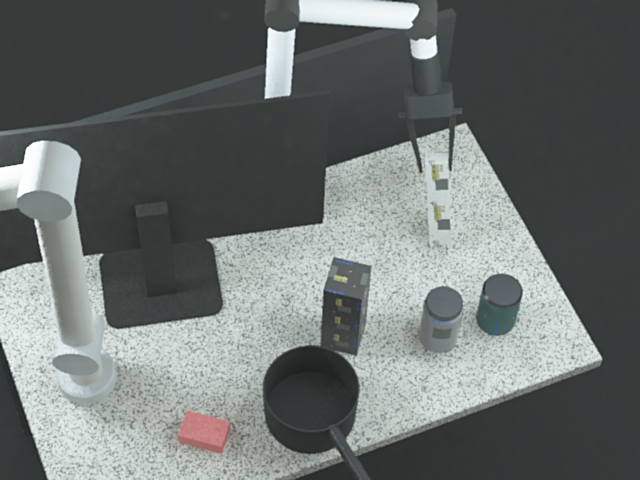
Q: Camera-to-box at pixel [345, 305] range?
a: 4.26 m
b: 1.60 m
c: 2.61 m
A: c
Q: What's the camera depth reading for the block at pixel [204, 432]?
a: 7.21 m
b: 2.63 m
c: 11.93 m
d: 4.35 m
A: b
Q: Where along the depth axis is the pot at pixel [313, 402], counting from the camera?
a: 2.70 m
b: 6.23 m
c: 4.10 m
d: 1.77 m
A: a
